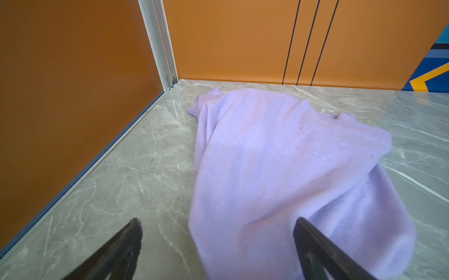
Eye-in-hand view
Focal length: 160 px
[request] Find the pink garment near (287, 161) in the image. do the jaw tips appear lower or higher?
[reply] Lower
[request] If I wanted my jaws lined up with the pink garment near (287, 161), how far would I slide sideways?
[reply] 3.0 inches to the right
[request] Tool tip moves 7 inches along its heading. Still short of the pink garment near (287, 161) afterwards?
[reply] No
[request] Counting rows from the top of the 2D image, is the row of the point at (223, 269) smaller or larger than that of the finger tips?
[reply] Larger
